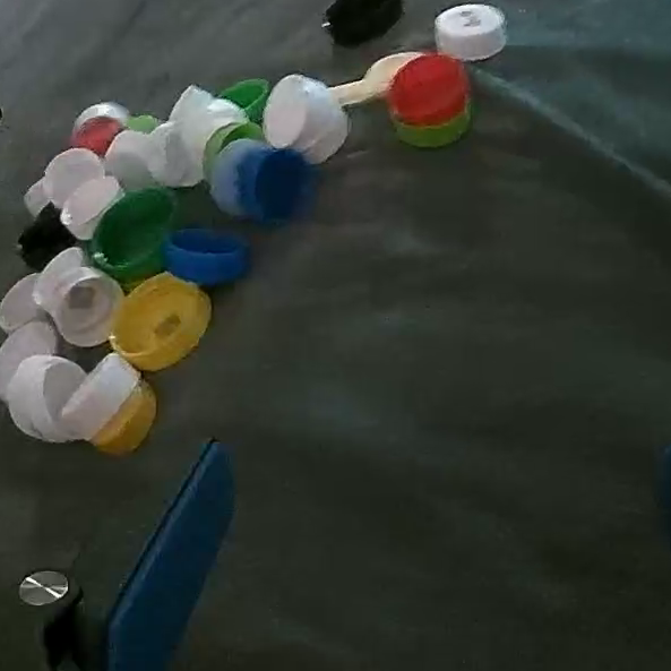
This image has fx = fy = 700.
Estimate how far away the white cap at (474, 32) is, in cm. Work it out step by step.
Real size ≈ 3.0 cm
Endpoints: (436, 32), (505, 32)
Size in pixels = 505 - 436 = 69 px
Depth = focal length · real size / size in pixels = 700 · 3.0 / 69 = 30.4 cm
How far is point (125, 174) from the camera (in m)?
0.286
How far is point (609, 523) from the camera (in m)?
0.177
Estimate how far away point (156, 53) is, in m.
0.389
